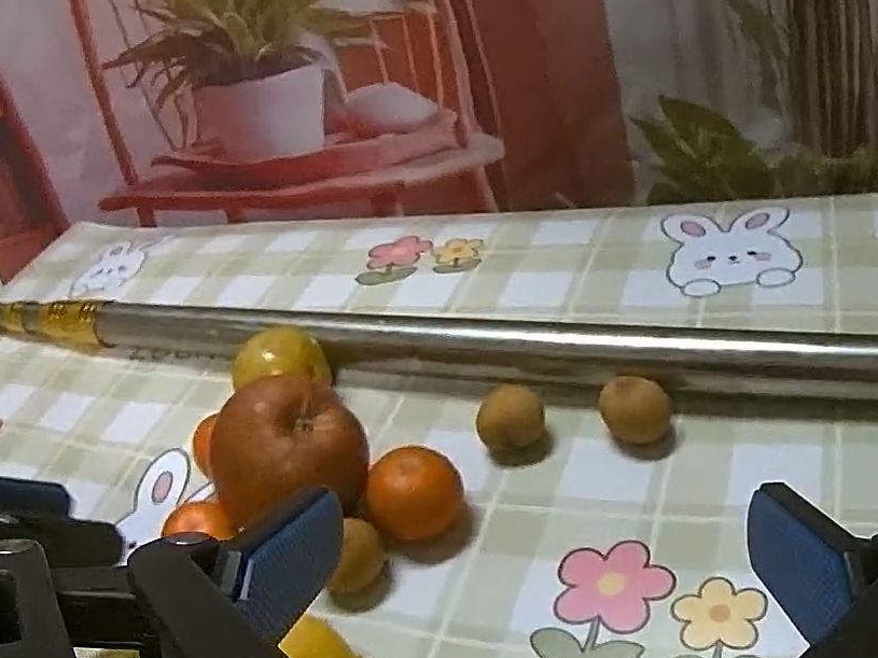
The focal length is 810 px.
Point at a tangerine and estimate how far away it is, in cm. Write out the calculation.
Location: (412, 499)
Edges: (378, 459), (448, 528)
Size in pixels = √((448 - 378)² + (528 - 459)²) = 98 px
Actual size ≈ 3.8 cm
Depth = focal length × actual size / size in pixels = 810 × 3.8 / 98 = 31.4 cm
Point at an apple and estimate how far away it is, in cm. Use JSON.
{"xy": [287, 436], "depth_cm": 29.6}
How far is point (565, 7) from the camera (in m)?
0.64
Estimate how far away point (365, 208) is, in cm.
78.0
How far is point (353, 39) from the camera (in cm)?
68.1
